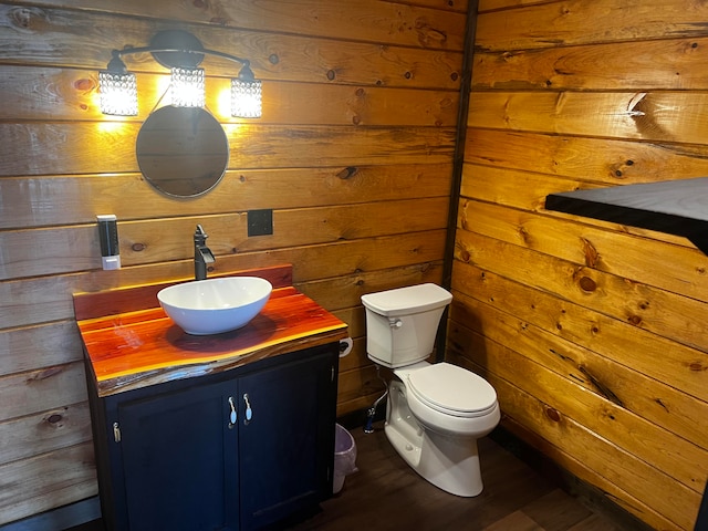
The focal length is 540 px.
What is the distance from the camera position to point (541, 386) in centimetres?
247

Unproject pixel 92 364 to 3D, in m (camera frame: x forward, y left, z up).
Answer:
(1.64, 0.79, -0.30)

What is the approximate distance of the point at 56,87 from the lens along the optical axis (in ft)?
5.59

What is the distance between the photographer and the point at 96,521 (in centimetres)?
213

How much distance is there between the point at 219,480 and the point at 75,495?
67 cm

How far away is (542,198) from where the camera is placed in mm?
2338

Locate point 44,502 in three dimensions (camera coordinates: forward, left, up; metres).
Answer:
(2.03, 1.17, -0.90)

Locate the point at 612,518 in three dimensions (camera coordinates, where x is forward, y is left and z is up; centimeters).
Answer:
(224, -107, -105)

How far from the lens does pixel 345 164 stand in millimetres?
2385

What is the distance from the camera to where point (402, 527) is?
7.13 feet

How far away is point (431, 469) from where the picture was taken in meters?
2.41

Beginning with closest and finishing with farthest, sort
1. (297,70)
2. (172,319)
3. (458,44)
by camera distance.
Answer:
(172,319) < (297,70) < (458,44)

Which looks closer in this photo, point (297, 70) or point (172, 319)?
point (172, 319)

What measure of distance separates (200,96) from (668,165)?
1.65 m

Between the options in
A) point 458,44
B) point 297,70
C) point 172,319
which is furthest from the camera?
point 458,44

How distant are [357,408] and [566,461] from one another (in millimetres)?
1021

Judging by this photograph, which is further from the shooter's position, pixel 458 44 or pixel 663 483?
pixel 458 44

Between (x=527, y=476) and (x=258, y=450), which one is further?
(x=527, y=476)

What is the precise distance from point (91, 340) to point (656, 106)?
209 cm

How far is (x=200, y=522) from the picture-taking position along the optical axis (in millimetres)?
1864

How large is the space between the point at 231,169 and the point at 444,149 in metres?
1.11

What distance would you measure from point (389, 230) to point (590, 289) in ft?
3.07

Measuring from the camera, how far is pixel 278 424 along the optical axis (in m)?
1.93
